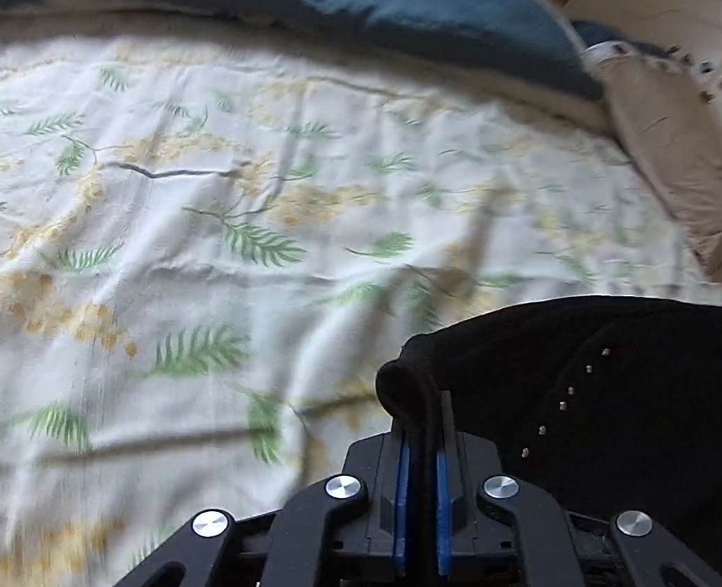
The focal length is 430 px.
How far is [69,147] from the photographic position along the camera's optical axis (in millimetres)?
260

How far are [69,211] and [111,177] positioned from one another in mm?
42

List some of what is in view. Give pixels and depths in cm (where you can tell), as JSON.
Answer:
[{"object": "black cloth pants", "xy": [632, 375]}, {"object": "leaf-printed cream sheet", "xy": [159, 181], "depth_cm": 27.2}]

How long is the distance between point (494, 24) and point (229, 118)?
0.459 meters

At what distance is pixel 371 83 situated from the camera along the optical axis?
0.468m

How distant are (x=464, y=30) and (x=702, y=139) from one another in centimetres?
52.6

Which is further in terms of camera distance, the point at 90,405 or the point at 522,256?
the point at 522,256

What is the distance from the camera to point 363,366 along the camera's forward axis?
0.797 feet

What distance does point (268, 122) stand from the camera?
0.354m

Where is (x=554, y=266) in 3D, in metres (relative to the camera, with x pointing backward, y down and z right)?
(-0.379, -0.027, 0.183)

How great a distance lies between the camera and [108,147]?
0.274 m

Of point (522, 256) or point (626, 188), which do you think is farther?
point (626, 188)

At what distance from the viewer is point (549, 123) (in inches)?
24.04

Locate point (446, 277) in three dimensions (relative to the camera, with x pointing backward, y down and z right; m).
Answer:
(-0.307, -0.011, 0.062)

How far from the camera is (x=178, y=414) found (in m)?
0.191

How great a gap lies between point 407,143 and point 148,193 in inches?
10.21

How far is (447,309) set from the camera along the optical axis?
0.967 feet

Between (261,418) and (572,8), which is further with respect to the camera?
(572,8)
